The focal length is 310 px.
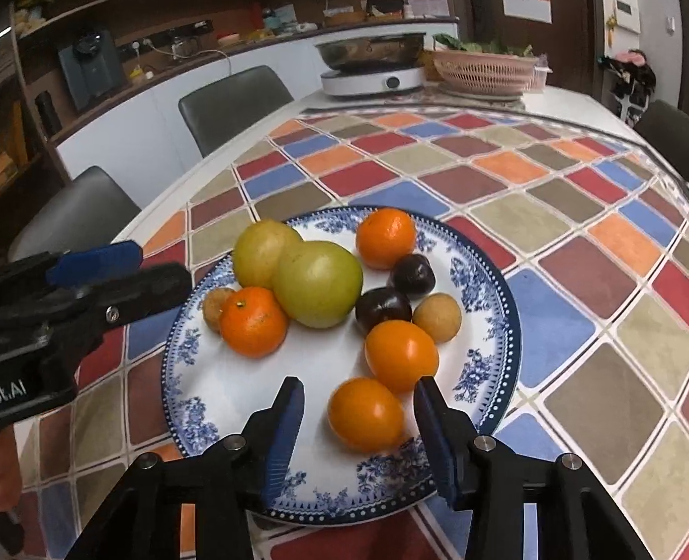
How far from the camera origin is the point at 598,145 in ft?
1.05

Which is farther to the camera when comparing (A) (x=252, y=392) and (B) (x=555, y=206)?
(B) (x=555, y=206)

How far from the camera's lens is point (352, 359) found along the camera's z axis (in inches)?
6.24

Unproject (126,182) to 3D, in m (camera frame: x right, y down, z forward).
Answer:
(-0.688, -0.319, 0.754)

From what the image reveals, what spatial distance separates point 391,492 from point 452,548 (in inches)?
1.57

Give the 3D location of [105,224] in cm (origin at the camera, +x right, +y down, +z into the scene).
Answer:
(-60.1, -15.1, 59.0)

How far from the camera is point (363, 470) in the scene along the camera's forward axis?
0.11 meters

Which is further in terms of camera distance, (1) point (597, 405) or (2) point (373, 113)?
(2) point (373, 113)

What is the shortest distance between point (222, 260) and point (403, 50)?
1.892 feet

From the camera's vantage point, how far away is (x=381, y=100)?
55.7cm

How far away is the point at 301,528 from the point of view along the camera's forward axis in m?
0.10

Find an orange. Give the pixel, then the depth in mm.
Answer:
(367, 420), 110 mm

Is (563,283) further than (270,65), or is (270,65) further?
(270,65)

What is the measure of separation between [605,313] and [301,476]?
200mm

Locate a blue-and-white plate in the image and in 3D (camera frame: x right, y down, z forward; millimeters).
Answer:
[491,288], at (83, 4, 160)

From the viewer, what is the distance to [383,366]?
0.13 m

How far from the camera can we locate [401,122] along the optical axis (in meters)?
0.43

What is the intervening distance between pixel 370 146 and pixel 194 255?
0.25m

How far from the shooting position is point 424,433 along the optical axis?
95 mm
